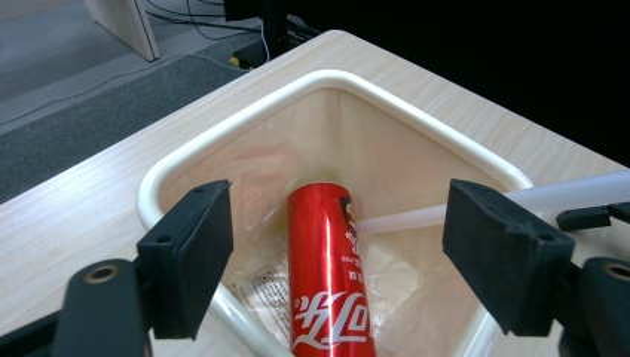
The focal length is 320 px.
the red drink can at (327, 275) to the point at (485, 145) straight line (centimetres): 29.6
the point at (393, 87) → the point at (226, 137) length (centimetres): 34.6
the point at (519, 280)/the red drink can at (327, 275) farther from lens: red drink can at (327, 275)
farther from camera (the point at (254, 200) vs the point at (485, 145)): point at (485, 145)
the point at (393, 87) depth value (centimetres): 46.4
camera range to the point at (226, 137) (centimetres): 17.9
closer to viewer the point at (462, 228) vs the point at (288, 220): point at (462, 228)
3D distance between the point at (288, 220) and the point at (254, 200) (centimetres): 3.5
